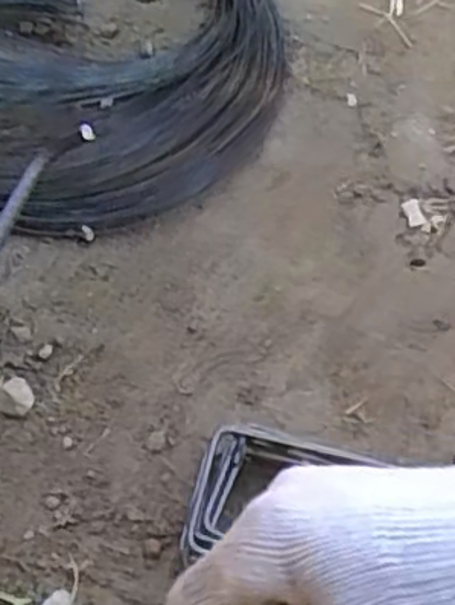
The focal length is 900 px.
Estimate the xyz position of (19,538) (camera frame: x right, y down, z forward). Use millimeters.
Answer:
(-117, 133, 499)

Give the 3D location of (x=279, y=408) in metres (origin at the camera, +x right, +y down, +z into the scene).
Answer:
(0.031, 0.064, 0.553)

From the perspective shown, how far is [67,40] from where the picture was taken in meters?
0.727

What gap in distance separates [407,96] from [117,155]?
0.234 metres

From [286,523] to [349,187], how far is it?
377 millimetres

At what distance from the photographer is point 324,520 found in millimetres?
322

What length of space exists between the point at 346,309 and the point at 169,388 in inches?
5.06

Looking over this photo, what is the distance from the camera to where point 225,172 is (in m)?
0.658

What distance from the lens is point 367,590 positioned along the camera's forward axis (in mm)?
310

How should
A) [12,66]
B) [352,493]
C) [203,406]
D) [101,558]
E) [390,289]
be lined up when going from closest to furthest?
1. [352,493]
2. [101,558]
3. [203,406]
4. [390,289]
5. [12,66]

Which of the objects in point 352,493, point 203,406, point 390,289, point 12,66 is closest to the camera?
point 352,493

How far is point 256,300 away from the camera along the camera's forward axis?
1.980 feet

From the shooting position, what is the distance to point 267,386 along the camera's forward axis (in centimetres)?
56.4

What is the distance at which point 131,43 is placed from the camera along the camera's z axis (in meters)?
0.734

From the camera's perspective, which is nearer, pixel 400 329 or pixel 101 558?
pixel 101 558

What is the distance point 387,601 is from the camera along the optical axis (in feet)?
1.010

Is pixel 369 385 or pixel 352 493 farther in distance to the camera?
pixel 369 385

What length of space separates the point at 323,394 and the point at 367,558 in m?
0.253

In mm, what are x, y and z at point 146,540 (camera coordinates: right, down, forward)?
(-46, 134, 507)

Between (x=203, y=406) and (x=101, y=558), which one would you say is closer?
(x=101, y=558)

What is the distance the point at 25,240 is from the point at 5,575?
22.6 cm

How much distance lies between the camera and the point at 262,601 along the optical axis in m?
0.329

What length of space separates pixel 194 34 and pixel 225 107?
10.0 centimetres
